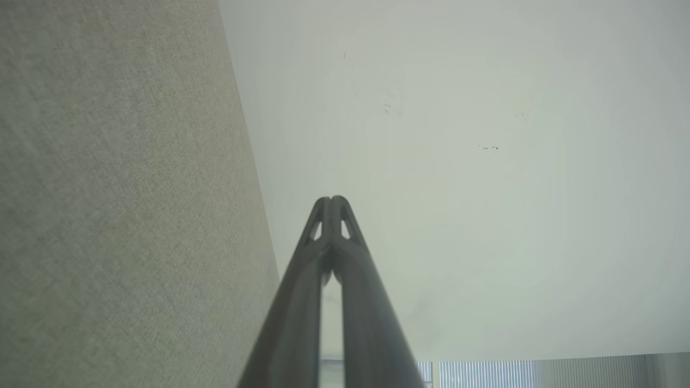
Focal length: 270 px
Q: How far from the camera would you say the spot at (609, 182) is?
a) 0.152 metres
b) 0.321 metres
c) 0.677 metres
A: c
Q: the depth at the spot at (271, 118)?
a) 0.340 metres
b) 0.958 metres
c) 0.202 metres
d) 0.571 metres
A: d
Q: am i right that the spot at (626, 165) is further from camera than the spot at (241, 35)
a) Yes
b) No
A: a
